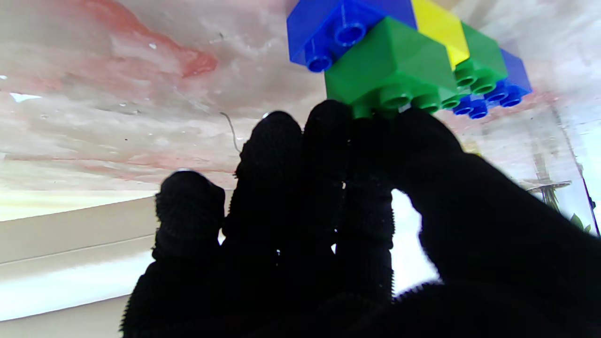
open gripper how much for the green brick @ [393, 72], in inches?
Close to 1.2 in.
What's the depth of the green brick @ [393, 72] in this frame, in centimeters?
Its depth is about 8.2 cm.
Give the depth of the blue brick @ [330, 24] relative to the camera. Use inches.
Approximately 3.3 in.
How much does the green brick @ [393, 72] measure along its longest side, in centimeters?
Roughly 4.3 cm.
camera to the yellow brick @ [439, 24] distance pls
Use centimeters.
9.6 cm from the camera.
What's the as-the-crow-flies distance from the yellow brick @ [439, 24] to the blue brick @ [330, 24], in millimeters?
Best guess: 46 mm.
